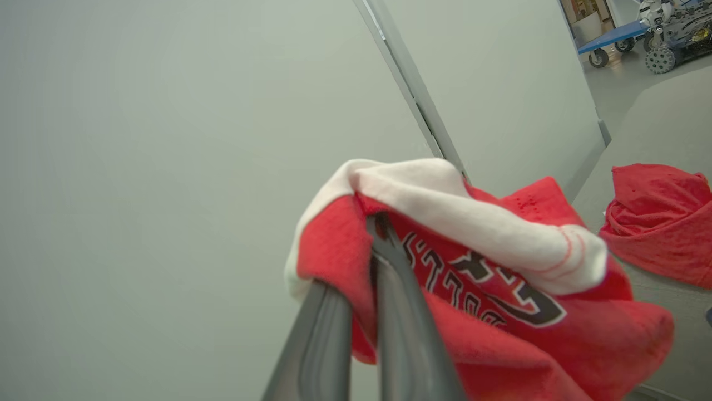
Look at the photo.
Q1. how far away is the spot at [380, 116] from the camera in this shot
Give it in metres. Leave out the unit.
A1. 0.634

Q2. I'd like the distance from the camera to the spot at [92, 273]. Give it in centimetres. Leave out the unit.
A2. 36.9

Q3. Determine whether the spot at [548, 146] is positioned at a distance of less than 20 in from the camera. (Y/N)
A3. N

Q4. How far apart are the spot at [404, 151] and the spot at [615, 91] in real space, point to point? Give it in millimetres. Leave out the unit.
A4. 2285

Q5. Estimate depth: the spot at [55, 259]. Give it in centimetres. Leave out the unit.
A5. 34.9

